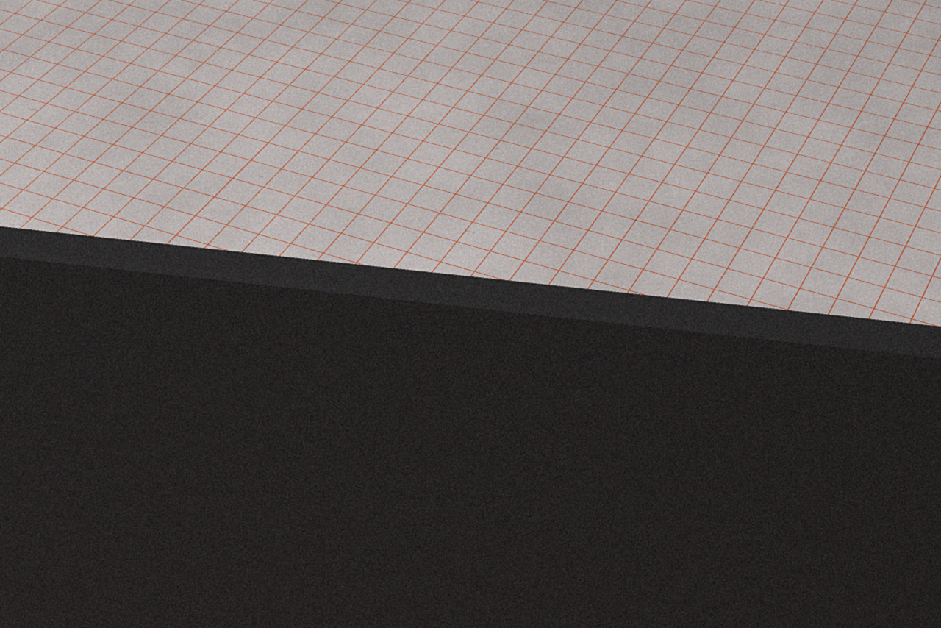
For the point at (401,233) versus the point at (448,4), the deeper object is the point at (448,4).
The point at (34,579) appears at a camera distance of 440 millimetres.
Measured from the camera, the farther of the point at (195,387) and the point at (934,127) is the point at (934,127).
